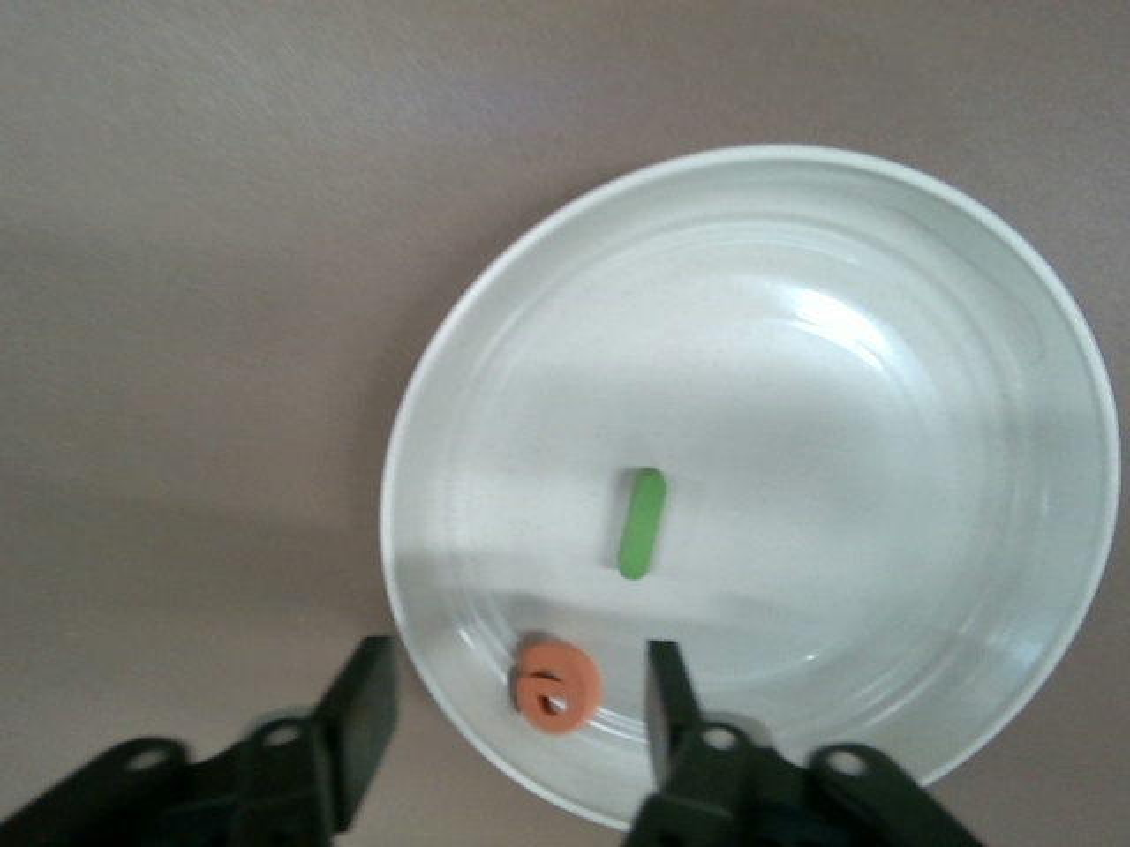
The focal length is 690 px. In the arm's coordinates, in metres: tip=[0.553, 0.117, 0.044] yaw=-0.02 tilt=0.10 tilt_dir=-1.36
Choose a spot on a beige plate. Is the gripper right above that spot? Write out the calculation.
Beige plate: pixel (989, 389)
Where the gripper would land: (528, 595)
Gap right in the image ≈ 0.130 m
Gap up in the image ≈ 0.061 m
Image right, in the arm's axes = (cos(yaw), sin(yaw)) = (cos(-0.02), sin(-0.02)) = (1.000, -0.020)
Image up, in the arm's axes = (-sin(yaw), cos(yaw)) = (0.020, 1.000)
Move = gap right * image right + gap up * image up = 0.130 * (1.000, -0.020) + 0.061 * (0.020, 1.000) = (0.131, 0.058) m
Goal = tip + move = (0.553, 0.117) + (0.131, 0.058) = (0.684, 0.175) m
Distance to move = sqrt(0.131^2 + 0.058^2) = 0.143 m
Lined up (within 0.02 m)? 0.143 >= 0.02, so no
